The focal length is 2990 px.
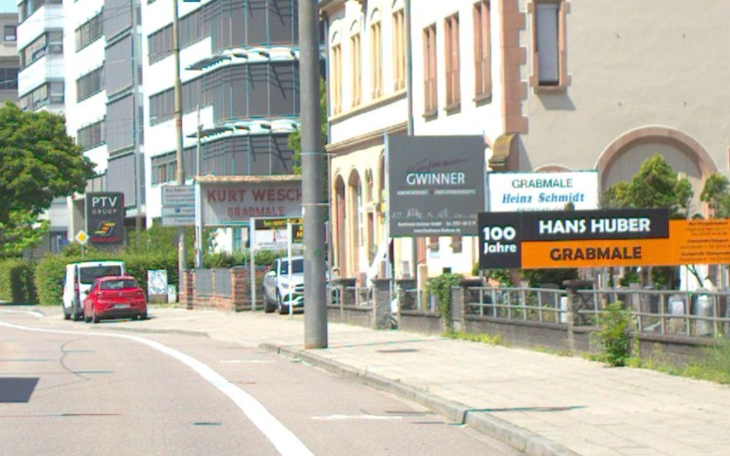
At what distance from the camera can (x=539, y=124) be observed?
65494 millimetres

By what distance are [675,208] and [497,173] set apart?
12841 millimetres

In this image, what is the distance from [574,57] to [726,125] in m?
3.65

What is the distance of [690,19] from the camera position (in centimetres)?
6604

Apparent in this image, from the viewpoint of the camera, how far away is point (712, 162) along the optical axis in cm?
6617

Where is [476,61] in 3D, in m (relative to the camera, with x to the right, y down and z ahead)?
(2.69, -4.00, 72.53)

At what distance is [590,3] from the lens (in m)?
65.6

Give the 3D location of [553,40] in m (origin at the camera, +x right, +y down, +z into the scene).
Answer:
(4.10, -4.06, 65.50)

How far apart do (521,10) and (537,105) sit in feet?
7.35

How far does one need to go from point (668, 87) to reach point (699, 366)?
32025 millimetres

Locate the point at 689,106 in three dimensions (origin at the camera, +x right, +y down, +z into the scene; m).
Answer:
(7.08, -2.64, 65.92)

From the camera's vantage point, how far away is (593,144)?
65.6 m

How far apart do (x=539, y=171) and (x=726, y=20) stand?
12.4 m

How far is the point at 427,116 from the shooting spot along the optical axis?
78996 mm

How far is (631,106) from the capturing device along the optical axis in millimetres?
65752

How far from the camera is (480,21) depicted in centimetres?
7148

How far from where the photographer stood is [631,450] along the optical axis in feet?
74.2
